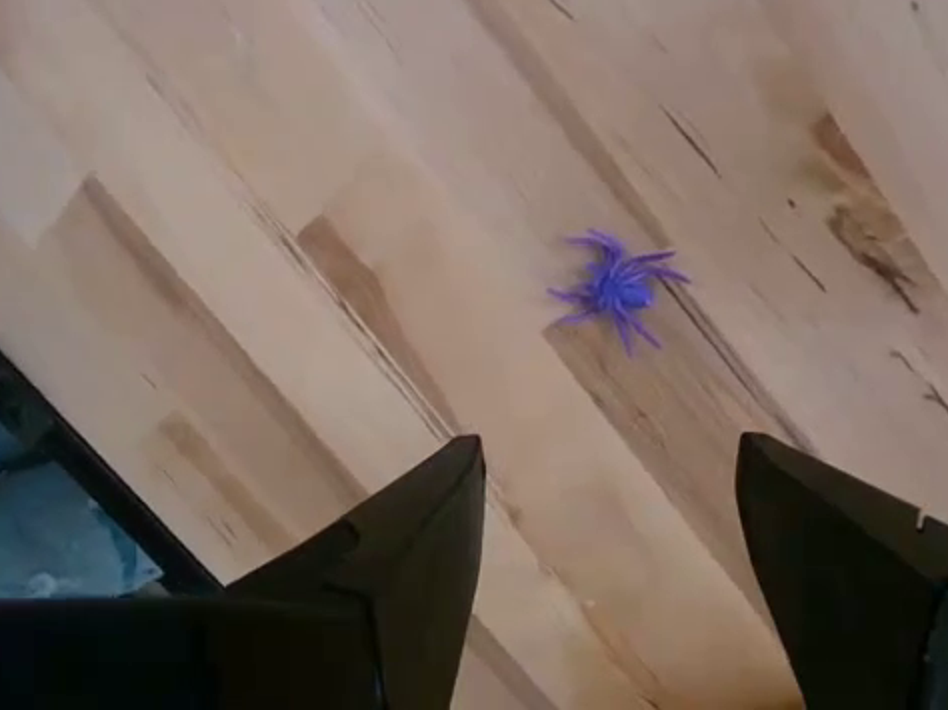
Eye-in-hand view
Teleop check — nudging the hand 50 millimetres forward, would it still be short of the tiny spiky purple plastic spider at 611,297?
Yes
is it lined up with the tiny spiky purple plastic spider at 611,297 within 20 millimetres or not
Yes
